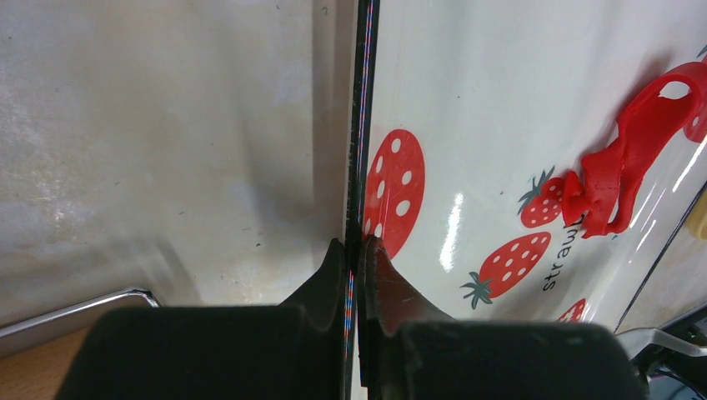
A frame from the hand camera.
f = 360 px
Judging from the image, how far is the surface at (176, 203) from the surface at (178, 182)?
~0.8cm
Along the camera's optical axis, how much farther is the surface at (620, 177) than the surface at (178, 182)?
The surface at (620, 177) is farther by 7.4cm.
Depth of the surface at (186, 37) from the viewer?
Looks like 9.5cm.
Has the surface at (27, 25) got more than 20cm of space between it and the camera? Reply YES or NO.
NO
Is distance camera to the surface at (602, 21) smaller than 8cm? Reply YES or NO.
NO
